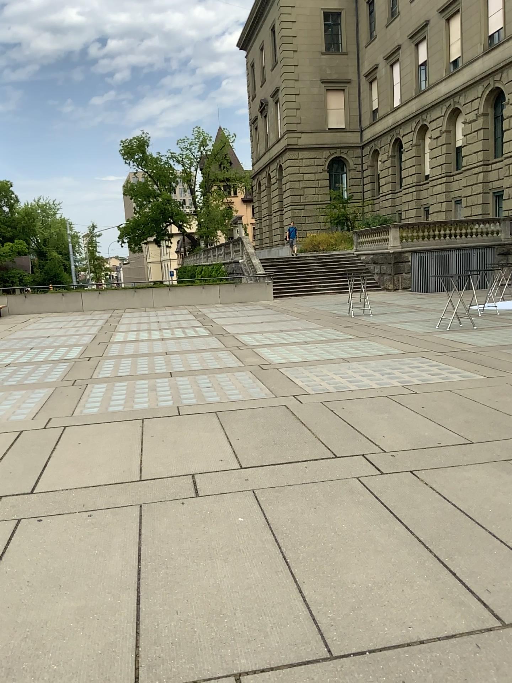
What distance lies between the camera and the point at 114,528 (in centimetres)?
335

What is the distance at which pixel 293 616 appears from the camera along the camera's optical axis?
244 centimetres

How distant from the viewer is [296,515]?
3418 mm

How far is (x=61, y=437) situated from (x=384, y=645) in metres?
3.54

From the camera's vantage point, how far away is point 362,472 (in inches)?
159

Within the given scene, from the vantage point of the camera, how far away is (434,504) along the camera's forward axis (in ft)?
11.4

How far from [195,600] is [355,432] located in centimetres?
264

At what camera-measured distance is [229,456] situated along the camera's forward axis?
4.48 metres

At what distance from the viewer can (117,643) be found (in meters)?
2.32

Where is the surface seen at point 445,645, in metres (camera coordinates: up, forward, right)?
(-1.20, 2.23, 0.74)

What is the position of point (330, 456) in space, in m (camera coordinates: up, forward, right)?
(-0.90, 4.39, 0.57)

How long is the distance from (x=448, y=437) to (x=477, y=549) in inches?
72.1

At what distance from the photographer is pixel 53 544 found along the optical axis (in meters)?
3.18

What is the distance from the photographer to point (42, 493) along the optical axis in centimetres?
387

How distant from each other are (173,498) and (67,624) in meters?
1.32

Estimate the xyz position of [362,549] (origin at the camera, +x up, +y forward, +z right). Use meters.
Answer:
(-1.10, 2.97, 0.55)
